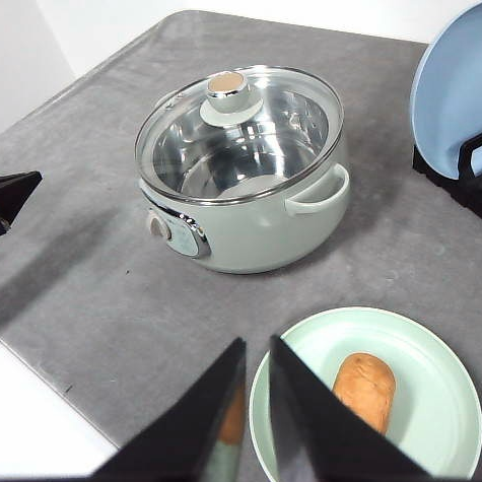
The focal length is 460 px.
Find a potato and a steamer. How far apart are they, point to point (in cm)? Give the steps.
Potato: pixel (364, 390), depth ≈ 38.9 cm
Steamer: pixel (248, 228), depth ≈ 46.6 cm
Gap across the image ≈ 17.1 cm
Depth gap = 46.6 - 38.9 = 7.7 cm
Straight-line distance = √(gap across the image² + depth gap²) = √(17.1² + 7.7²) = 18.8 cm
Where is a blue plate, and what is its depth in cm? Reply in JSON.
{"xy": [481, 81], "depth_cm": 53.8}
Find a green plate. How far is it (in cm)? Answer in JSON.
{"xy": [440, 422], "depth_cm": 40.4}
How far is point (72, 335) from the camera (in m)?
0.544
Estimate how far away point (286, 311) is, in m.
0.511
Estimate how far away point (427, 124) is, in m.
0.526
